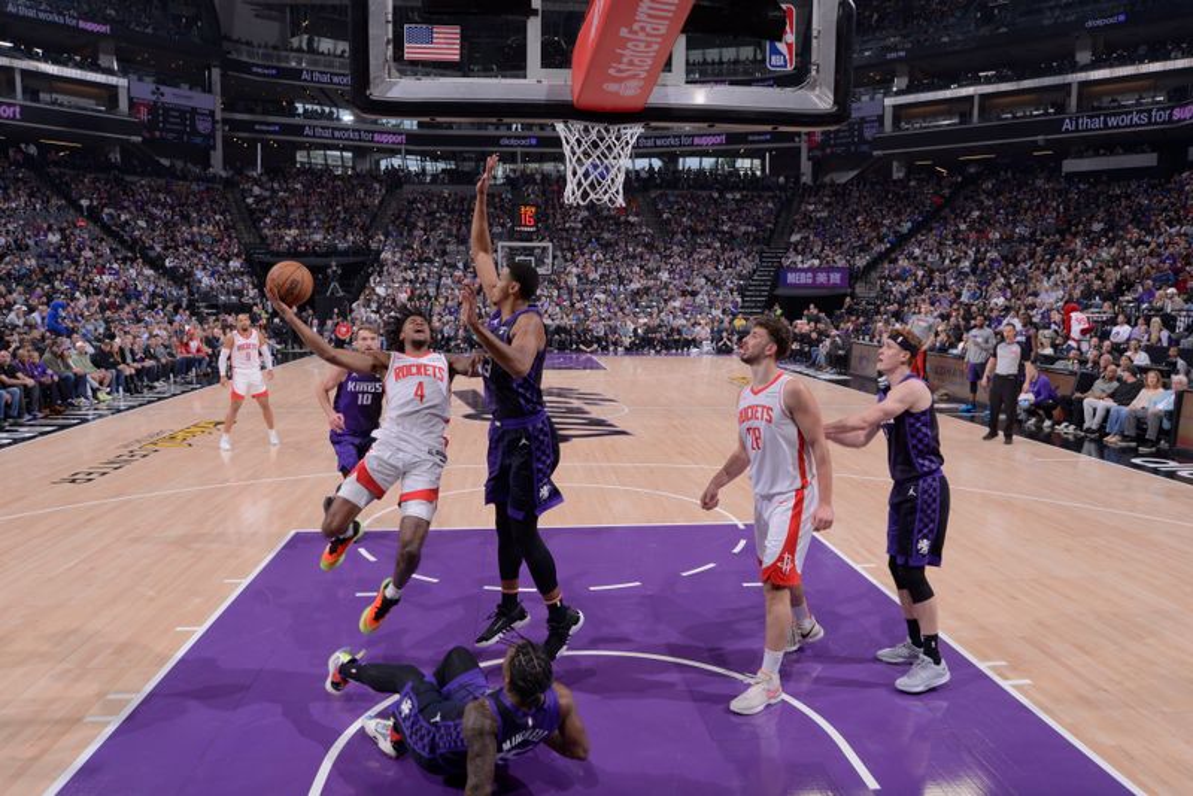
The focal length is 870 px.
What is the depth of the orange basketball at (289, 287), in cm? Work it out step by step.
Edge pixels: (265, 284), (314, 284)
True size ≈ 27.3 cm
Size in pixels = 314 - 265 = 49 px
Distance from the camera = focal length × true size / size in pixels = 870 × 27.3 / 49 = 484.7 cm
